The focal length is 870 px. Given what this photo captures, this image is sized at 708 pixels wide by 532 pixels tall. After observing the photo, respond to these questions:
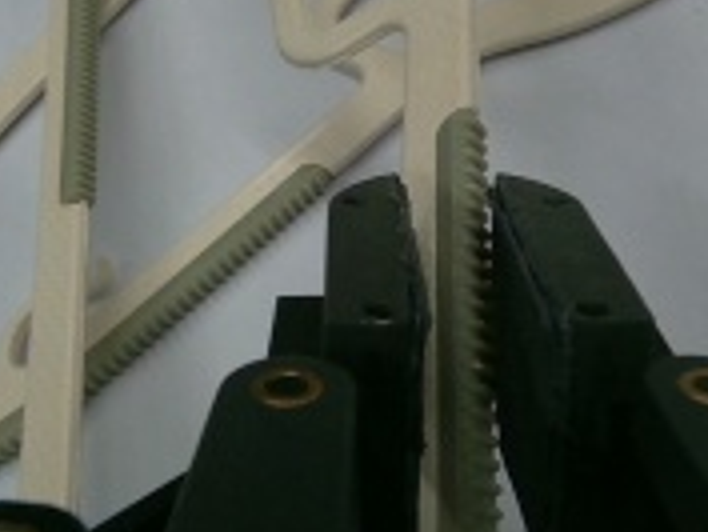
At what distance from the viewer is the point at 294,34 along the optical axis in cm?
18.4

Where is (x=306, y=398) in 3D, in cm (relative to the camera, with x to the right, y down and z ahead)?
(-0.4, 1.0, 7.1)

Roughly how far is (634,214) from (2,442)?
120mm

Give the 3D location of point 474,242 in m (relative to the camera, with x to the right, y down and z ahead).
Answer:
(0.013, -0.003, 0.093)

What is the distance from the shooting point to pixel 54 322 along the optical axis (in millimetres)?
166

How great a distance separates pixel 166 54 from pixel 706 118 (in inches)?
4.50

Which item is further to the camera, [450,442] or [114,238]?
[114,238]

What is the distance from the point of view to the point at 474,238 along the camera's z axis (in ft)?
0.307

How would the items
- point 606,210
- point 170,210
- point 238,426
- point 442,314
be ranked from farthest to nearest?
point 170,210 → point 606,210 → point 442,314 → point 238,426

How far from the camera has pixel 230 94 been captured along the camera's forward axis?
0.601 feet

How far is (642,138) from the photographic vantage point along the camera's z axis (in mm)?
155

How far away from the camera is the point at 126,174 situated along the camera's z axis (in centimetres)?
18.1

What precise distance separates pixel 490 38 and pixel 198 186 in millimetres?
65

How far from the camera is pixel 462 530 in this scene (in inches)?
3.16

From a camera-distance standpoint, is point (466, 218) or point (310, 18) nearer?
point (466, 218)

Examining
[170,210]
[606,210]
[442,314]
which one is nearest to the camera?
[442,314]

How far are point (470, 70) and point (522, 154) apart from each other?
57mm

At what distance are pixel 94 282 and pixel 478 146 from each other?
9.9 centimetres

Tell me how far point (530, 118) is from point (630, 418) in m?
0.098

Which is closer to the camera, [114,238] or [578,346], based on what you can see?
[578,346]

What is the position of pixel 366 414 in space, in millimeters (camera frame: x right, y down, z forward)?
(1, 13, 76)

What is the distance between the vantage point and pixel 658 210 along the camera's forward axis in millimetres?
150

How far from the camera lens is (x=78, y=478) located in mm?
151
